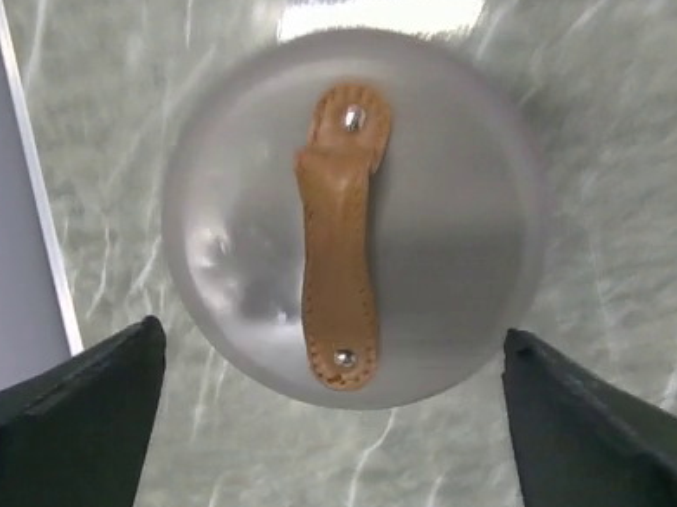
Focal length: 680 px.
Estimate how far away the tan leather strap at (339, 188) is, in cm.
18.2
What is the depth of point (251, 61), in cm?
17.6
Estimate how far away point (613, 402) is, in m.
0.100
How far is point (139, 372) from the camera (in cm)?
13.5
